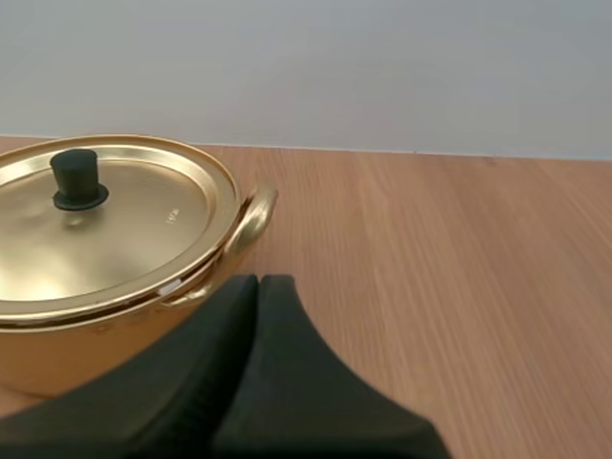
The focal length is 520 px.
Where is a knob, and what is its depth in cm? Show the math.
Position in the image: (77, 180)
Edge pixels: (77, 149), (82, 210)
Size in the image = sqrt((82 - 77)**2 + (210 - 149)**2) = 61 px
Physical size ~ 3.2 cm
Distance from the camera = focal length * physical size / size in the image = 520 * 3.2 / 61 = 27.3 cm
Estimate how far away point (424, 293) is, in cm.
33.8
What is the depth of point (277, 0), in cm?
43.5
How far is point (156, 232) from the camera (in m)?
0.254
